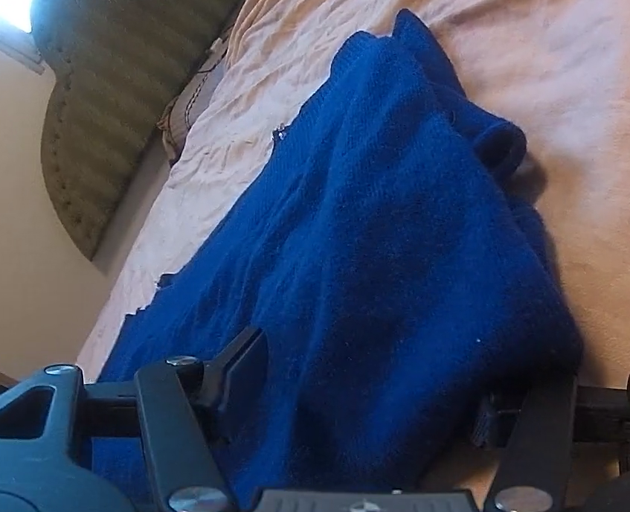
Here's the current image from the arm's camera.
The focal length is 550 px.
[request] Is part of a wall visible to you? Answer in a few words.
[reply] Yes, at the left.
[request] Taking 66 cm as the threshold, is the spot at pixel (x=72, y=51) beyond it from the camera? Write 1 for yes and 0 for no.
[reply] 1
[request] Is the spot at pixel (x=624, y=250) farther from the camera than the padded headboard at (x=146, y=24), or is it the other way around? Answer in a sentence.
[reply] I'd go with the padded headboard at (x=146, y=24).
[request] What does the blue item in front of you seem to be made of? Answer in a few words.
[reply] Soft knitted fabric
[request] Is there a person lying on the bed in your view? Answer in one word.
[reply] No
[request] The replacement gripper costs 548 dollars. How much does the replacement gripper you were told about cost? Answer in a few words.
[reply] 548 dollars
